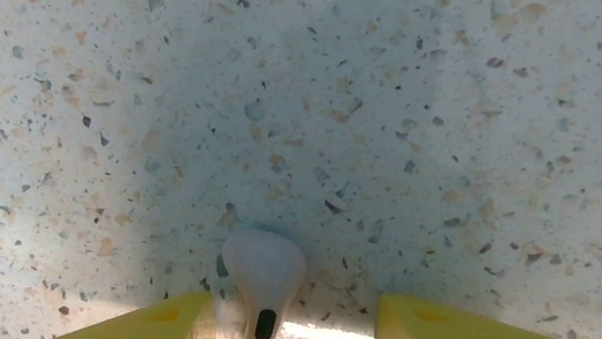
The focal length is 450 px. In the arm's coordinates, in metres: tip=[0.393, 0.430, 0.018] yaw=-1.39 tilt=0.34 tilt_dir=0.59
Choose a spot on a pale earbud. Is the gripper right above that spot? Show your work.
Pale earbud: pixel (261, 291)
Where the gripper would land: (297, 309)
Error right in the image ~ -0.006 m
Error up in the image ~ 0.008 m
Image right, in the arm's axes = (cos(yaw), sin(yaw)) = (cos(-1.39), sin(-1.39)) = (0.180, -0.984)
Image up, in the arm's axes = (-sin(yaw), cos(yaw)) = (0.984, 0.180)
Move = error right * image right + error up * image up = -0.006 * (0.180, -0.984) + 0.008 * (0.984, 0.180) = (0.007, 0.007) m
Target = tip + move = (0.393, 0.430) + (0.007, 0.007) = (0.400, 0.437) m
Distance to move = sqrt(0.007**2 + 0.007**2) = 0.010 m
Lined up (within 0.02 m)? 0.010 < 0.02, so yes
